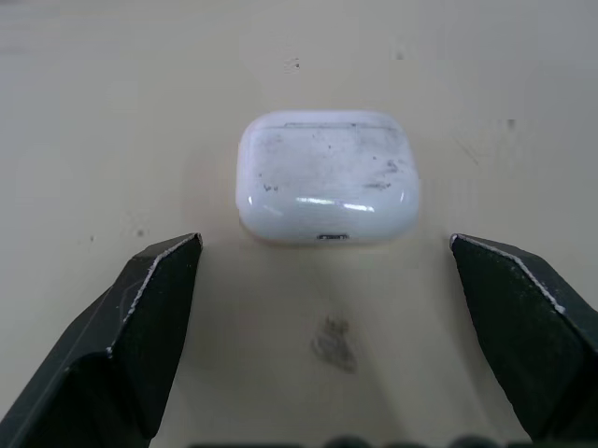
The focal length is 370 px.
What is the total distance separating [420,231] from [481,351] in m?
0.034

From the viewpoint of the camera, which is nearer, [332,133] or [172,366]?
[172,366]

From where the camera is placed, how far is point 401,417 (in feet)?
0.277

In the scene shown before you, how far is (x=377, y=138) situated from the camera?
0.340ft

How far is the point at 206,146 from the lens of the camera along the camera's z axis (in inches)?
4.53

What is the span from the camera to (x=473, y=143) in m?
0.123

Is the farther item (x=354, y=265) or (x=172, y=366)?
(x=354, y=265)

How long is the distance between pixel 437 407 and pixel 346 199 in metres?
0.054

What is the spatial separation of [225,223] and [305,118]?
0.126ft

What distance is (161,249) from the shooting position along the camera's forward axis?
0.086 m

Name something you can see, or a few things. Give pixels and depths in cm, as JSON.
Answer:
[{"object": "case", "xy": [327, 178], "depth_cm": 9.6}]

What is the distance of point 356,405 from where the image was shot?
0.086 metres

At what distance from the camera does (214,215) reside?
10.2 centimetres

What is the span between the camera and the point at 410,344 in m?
0.092

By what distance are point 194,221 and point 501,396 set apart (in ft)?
0.289

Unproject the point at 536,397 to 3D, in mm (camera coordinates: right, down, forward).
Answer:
(44, 32, 67)

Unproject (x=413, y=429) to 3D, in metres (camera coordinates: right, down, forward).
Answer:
(0.026, 0.047, 0.083)
